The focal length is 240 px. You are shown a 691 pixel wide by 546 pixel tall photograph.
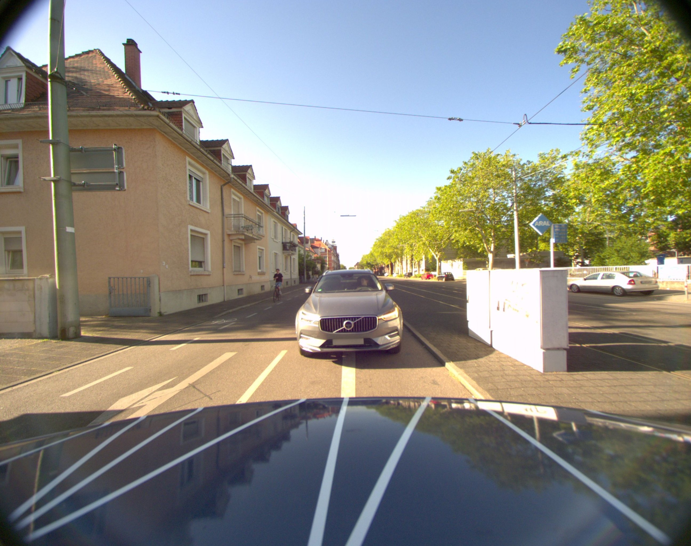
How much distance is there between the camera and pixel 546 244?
156ft

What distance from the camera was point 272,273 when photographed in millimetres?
22828

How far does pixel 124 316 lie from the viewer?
29.0 ft

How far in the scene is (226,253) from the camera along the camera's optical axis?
14416mm

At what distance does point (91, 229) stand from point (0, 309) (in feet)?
14.6

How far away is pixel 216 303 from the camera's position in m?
13.1

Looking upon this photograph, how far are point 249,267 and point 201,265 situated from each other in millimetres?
5272

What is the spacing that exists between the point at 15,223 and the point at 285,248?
19176mm

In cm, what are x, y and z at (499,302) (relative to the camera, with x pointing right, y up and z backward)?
(254, -44, -403)

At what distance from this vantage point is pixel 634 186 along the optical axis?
12232 mm

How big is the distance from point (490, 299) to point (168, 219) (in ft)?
38.0

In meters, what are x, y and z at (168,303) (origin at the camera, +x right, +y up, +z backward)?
(-7.12, -1.10, -9.70)

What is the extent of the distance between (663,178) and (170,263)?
2346cm

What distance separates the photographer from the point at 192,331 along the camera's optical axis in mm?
7823

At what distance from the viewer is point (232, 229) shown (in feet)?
49.3

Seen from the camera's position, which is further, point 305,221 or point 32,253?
point 305,221

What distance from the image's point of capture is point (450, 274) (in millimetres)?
39401

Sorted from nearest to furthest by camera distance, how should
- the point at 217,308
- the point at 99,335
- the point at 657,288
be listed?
the point at 99,335
the point at 217,308
the point at 657,288

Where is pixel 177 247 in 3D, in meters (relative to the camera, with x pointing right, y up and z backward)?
(-7.22, 1.21, -10.32)

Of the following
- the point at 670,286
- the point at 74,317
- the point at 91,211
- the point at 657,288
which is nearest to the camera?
the point at 74,317

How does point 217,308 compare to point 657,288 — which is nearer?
point 217,308

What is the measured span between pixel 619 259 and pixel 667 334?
23.9 m

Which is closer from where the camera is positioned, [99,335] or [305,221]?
[99,335]
